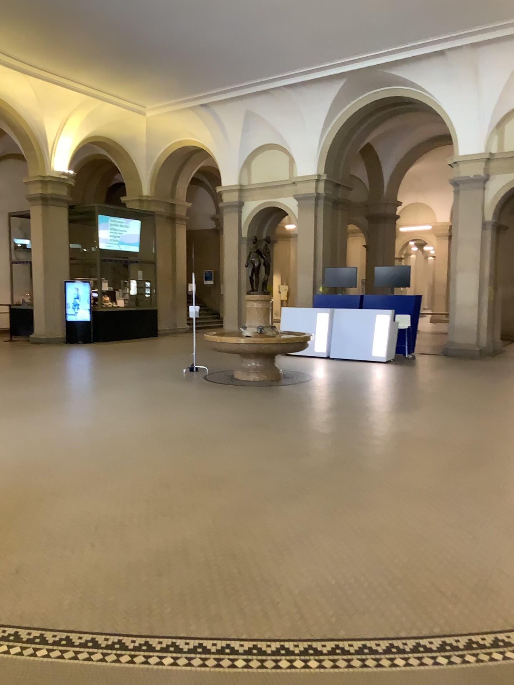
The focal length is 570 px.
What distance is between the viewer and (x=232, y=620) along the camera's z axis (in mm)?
2709

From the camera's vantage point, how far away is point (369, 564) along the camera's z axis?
327 cm

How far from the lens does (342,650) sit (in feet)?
8.14

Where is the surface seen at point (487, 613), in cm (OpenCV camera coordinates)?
(113, 136, 278)

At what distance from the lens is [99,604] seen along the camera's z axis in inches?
112

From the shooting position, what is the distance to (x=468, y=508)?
4082 mm

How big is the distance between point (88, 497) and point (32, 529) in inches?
23.0

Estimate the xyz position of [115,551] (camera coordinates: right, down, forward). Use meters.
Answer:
(-0.84, 1.29, 3.40)

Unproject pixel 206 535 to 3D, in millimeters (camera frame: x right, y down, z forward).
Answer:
(-318, 1281, 3635)

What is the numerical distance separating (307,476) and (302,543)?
4.04ft

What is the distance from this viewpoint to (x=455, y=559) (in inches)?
132

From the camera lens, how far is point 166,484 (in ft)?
14.9

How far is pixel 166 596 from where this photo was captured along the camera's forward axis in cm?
292

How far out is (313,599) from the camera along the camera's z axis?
9.51 ft

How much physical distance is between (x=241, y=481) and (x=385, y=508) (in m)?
1.18
